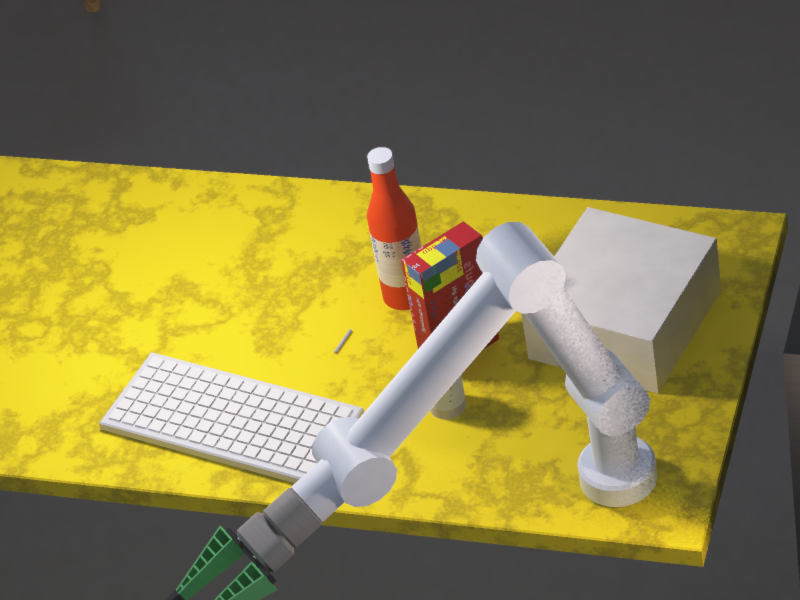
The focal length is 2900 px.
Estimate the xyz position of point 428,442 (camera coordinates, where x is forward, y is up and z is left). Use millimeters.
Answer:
(3459, -170, -34)

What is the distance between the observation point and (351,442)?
3.162 metres

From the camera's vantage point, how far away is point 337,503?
10.402 feet

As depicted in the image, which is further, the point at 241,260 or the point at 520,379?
the point at 241,260

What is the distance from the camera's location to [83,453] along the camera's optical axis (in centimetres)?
352.8

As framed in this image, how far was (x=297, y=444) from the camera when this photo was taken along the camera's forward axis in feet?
11.378

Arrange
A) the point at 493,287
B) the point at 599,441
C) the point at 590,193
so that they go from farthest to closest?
the point at 590,193, the point at 599,441, the point at 493,287

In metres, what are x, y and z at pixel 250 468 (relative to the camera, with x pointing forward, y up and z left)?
(3.460, -0.201, 0.178)

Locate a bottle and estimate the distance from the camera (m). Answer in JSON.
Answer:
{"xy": [390, 228], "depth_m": 3.538}

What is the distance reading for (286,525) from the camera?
10.349 ft

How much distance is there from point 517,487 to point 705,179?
144.8 centimetres

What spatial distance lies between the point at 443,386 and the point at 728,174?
66.89 inches

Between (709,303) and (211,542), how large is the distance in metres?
0.734

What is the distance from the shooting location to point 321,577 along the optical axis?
165.95 inches

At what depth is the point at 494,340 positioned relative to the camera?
3564mm

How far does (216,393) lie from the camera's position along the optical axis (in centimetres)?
354.7

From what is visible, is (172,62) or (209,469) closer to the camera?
(209,469)

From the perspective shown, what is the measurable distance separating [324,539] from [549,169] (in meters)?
0.855
